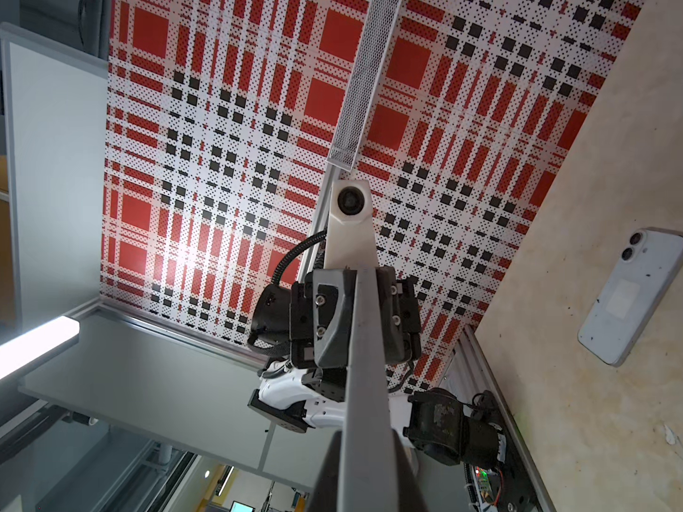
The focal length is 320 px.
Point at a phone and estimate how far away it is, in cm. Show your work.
Location: (656, 249)
Endpoints: (609, 277), (656, 305)
Size in pixels = sqrt((656 - 609)^2 + (305 - 277)^2) = 55 px
True size: about 6.0 cm
Depth = focal length * true size / size in pixels = 320 * 6.0 / 55 = 34.9 cm
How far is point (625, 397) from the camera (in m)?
0.33
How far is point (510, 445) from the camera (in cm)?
47.0
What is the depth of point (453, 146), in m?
0.66
